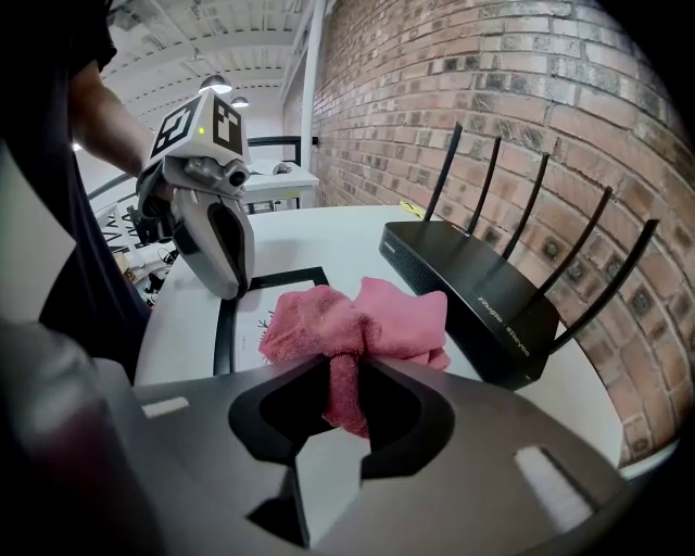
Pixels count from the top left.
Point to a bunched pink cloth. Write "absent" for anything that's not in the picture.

357,320

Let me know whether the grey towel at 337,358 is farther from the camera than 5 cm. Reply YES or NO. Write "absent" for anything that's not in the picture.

absent

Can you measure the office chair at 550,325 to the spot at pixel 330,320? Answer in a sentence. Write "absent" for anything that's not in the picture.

absent

